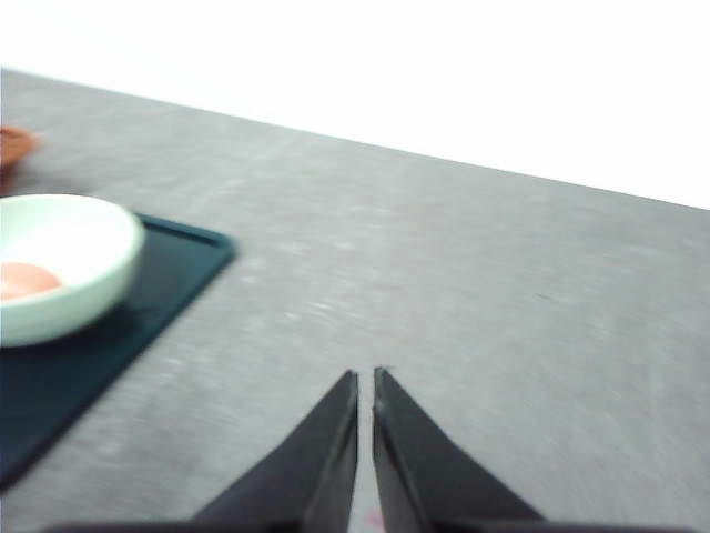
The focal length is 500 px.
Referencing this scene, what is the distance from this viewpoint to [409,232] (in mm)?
516

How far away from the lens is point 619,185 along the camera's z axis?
671mm

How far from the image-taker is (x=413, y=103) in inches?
26.67

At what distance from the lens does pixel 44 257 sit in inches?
14.38

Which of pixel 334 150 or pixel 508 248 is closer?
pixel 508 248

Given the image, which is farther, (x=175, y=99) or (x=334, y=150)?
(x=175, y=99)

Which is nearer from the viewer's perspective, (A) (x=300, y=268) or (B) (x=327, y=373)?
(B) (x=327, y=373)

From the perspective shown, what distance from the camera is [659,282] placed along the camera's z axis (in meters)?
0.490

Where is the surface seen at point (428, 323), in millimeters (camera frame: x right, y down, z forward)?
(51, 46, 395)

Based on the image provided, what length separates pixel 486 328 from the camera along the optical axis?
1.311 ft

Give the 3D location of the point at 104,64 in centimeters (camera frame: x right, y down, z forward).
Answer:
(-38.9, -30.0, 75.6)

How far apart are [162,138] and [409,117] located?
32.5 cm

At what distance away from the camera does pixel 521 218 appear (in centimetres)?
57.6

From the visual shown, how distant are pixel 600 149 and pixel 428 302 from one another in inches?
15.28

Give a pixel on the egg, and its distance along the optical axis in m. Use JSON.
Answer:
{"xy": [27, 278], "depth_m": 0.314}

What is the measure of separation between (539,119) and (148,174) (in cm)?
48.2

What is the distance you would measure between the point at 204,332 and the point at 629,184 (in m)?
0.579

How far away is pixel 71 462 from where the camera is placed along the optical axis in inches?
10.36
